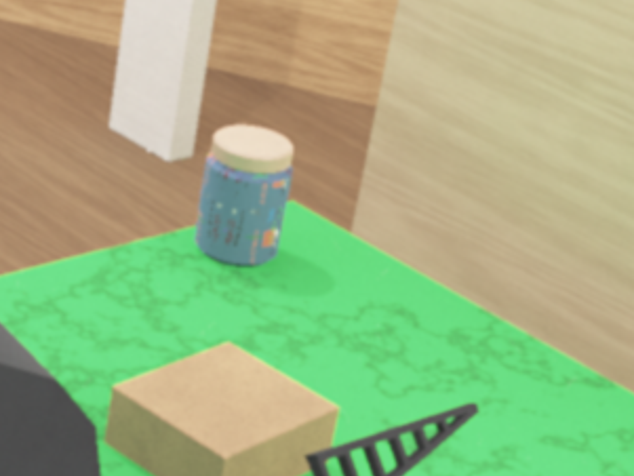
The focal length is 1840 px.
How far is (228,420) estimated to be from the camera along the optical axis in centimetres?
112.8

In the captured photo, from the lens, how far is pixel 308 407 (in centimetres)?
116.0

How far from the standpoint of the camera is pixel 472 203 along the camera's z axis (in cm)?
155.1

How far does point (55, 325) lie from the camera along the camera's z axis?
128.8cm

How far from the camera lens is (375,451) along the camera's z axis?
2.344 feet

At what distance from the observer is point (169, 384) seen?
1.155 m

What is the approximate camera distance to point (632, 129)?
4.679ft
